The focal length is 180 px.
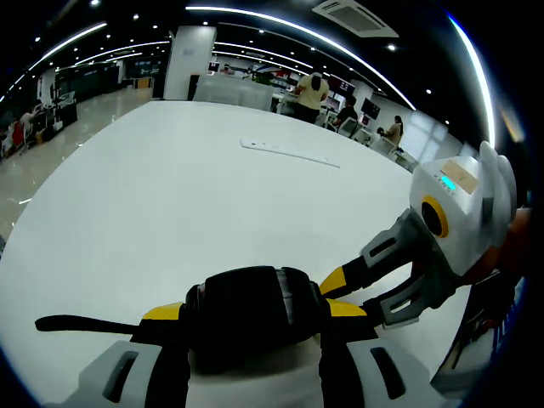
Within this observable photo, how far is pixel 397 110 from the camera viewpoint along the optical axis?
4.209 m

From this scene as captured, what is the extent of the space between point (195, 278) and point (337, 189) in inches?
13.17

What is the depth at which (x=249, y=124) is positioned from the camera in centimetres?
56.5

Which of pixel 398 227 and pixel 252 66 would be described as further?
pixel 252 66

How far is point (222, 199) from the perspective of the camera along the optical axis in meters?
0.248

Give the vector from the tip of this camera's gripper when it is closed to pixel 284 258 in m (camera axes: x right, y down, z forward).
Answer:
(0.021, -0.009, 0.086)

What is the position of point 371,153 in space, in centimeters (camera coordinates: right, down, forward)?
(69.4, -39.7, 94.7)

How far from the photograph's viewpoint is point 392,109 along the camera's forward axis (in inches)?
171.62

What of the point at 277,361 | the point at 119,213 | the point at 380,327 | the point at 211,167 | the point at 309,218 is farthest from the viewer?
the point at 211,167

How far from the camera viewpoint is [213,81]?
2.751 feet

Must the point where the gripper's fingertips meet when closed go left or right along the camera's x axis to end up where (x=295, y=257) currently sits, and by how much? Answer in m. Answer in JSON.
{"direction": "right", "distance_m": 0.035}

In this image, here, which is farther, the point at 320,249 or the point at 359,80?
the point at 359,80

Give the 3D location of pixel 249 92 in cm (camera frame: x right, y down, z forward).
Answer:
(-8.3, -76.3, 92.4)

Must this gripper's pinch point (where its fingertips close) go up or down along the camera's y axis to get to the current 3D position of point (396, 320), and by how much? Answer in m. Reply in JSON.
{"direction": "down", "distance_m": 0.020}

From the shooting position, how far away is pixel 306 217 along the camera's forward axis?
269 mm

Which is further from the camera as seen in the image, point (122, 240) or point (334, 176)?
point (334, 176)

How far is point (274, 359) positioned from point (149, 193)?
250 mm

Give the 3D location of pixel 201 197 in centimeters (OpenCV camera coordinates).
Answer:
(-8.5, -2.5, 23.9)

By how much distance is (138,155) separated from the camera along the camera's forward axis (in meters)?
0.279

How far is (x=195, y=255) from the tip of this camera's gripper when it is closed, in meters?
0.095

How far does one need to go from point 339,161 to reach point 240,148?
1.105 feet

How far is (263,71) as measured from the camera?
4734 millimetres

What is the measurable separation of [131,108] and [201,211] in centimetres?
447.3

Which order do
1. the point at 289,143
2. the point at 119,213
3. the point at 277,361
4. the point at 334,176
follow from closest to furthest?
1. the point at 277,361
2. the point at 119,213
3. the point at 334,176
4. the point at 289,143

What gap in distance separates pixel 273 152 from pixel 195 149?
0.184 meters

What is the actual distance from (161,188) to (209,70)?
6094 mm

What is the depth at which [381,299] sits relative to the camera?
0.112m
